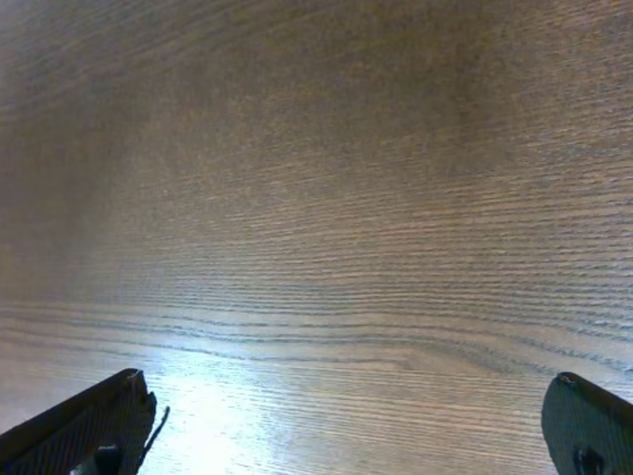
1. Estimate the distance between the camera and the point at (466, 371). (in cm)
The point at (466, 371) lies at roughly 18.9 centimetres from the camera.
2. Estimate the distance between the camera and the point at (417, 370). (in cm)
The point at (417, 370) lies at roughly 20.0 centimetres from the camera.
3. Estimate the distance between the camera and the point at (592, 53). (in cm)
The point at (592, 53) lies at roughly 14.8 centimetres from the camera.
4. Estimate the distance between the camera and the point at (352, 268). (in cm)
The point at (352, 268) lies at roughly 20.9 centimetres from the camera.
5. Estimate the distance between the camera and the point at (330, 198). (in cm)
The point at (330, 198) lies at roughly 20.9 centimetres from the camera.
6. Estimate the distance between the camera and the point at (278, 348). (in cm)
The point at (278, 348) lies at roughly 23.8 centimetres from the camera.
